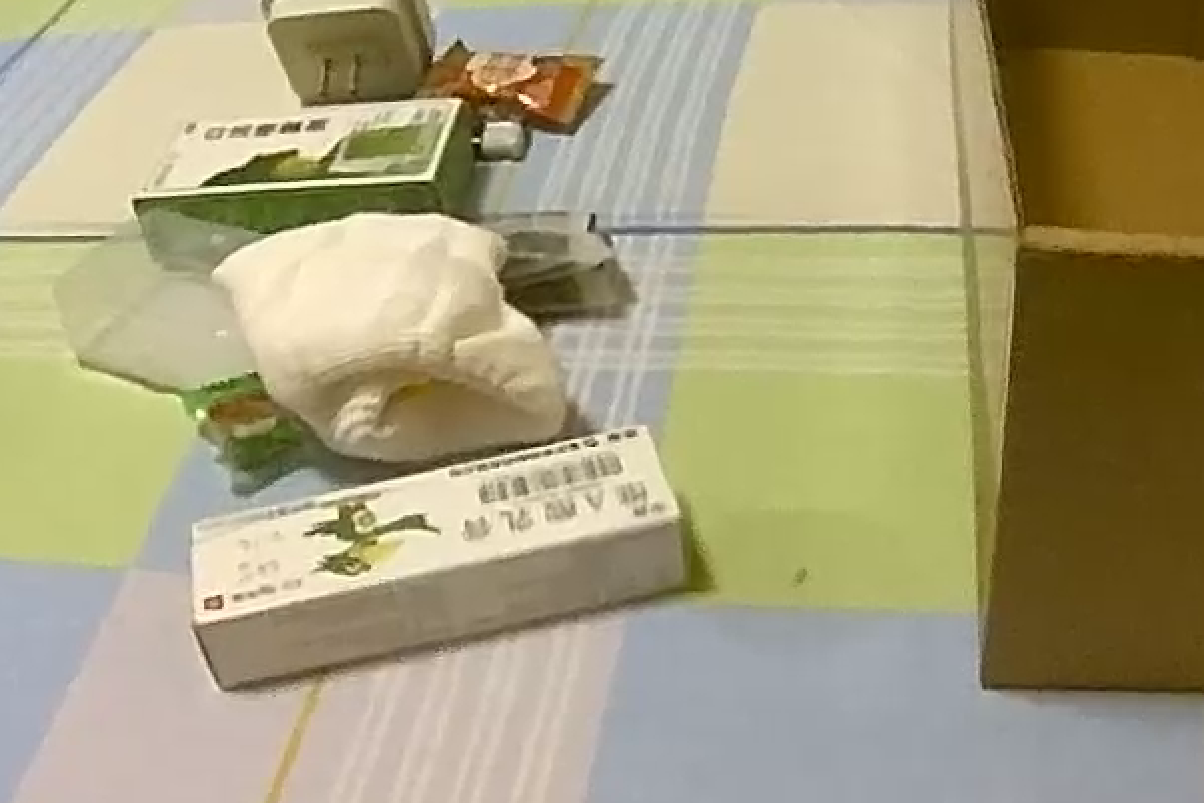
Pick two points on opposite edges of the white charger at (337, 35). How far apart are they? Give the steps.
Physical size ~ 6.5 cm
Opposite edges: (269, 44), (432, 24)
Size in pixels = sqrt((432 - 269)**2 + (44 - 24)**2) = 164 px
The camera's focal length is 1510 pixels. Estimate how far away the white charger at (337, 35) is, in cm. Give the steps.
Depth = focal length * physical size / size in pixels = 1510 * 6.5 / 164 = 59.8 cm
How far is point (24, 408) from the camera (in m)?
0.481
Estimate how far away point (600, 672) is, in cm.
37.3
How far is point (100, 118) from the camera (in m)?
0.623
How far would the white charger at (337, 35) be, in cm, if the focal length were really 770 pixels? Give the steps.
Depth = focal length * physical size / size in pixels = 770 * 6.5 / 164 = 30.5 cm
